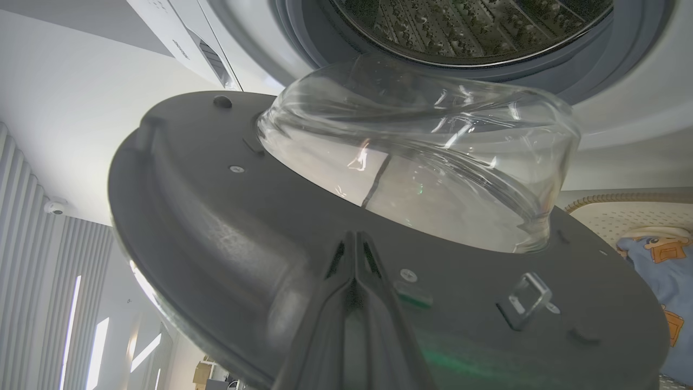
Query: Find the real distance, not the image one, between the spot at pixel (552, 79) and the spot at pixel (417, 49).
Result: 20.4 centimetres
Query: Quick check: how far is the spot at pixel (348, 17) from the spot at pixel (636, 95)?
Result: 32.0 centimetres
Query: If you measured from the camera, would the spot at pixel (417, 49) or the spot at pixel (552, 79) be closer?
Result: the spot at pixel (552, 79)
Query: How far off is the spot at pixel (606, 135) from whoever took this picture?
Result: 30.3 centimetres
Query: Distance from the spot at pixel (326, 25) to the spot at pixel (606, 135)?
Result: 35.3 centimetres
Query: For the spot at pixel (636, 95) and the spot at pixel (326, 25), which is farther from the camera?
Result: the spot at pixel (326, 25)
